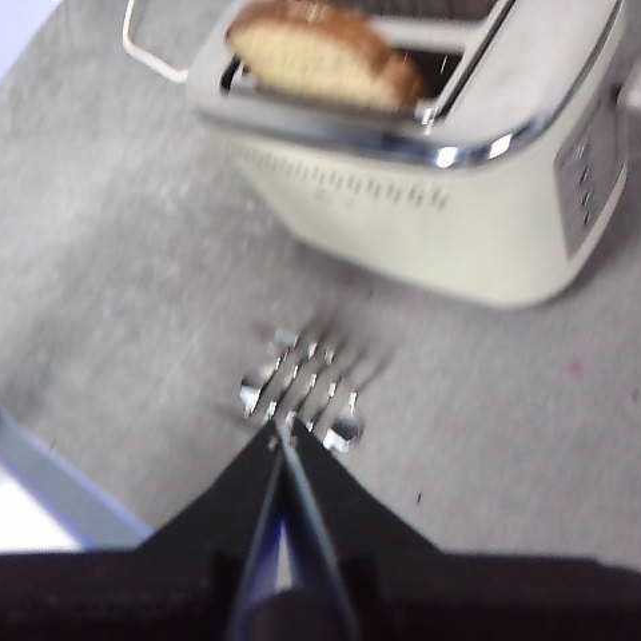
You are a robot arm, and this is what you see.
so is the toaster @ (480, 196) left of the tool tip or what
(Y/N) N.
In the wrist view, how should the gripper be shifted to sit in line with the bread @ (307, 50)? 1.1 cm right, 8.8 cm up.
Operator here: in the gripper camera, should I jog up or down to aim at the toaster @ (480, 196)? Up.
How much more must the gripper move forward for its fingers to be level with the bread @ (307, 50)? 23.3 cm.
How far past the fingertips, in the pointing direction, is the toaster @ (480, 196)? 19.8 cm.
